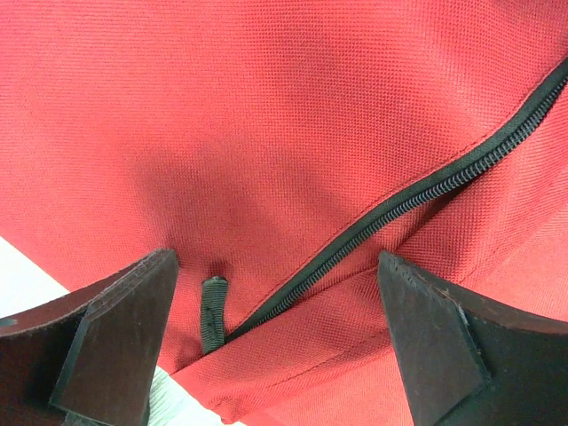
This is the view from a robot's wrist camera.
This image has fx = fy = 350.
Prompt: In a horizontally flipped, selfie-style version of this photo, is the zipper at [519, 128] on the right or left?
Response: Left.

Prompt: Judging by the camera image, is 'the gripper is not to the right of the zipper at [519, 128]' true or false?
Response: True.

